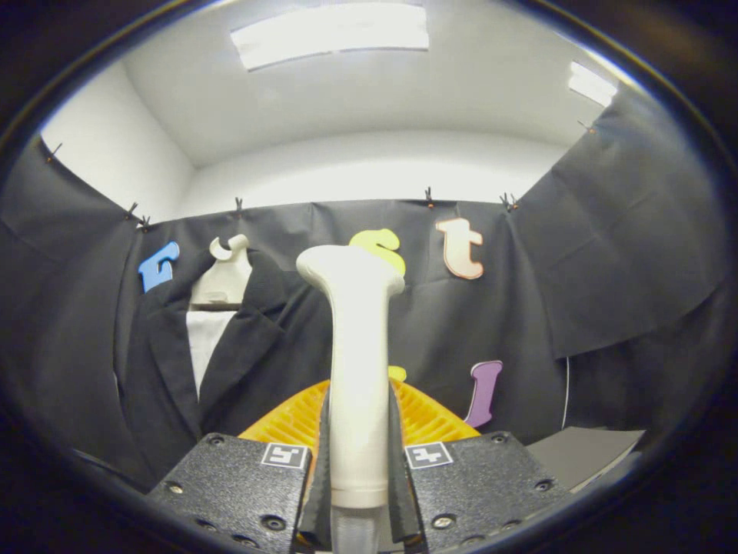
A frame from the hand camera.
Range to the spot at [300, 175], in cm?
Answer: about 76.4 cm
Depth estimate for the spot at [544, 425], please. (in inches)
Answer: about 10.1 in
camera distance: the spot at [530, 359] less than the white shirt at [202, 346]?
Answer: no
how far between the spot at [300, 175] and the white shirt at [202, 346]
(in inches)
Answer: about 31.2 in
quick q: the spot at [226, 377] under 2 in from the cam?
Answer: no
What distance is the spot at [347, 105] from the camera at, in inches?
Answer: about 27.1 in
